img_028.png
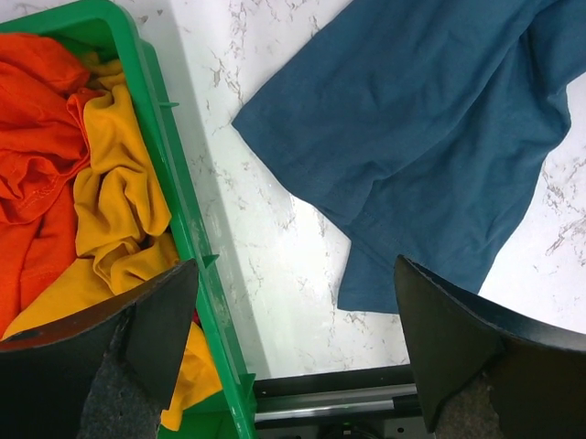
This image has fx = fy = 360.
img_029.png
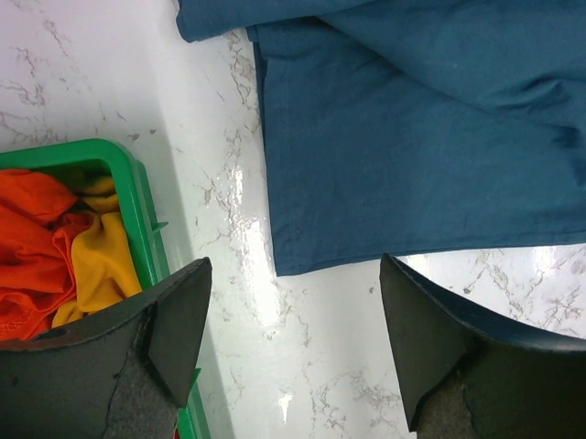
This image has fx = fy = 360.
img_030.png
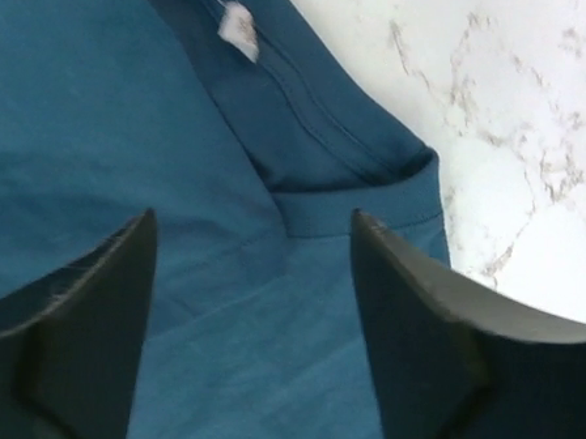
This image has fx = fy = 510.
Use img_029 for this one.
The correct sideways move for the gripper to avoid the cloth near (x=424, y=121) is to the left.
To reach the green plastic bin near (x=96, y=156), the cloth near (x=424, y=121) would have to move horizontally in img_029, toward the left.
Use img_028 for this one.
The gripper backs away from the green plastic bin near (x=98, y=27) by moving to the right.
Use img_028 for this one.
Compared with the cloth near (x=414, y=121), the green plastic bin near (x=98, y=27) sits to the left in the photo.
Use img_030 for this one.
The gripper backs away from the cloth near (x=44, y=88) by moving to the right.
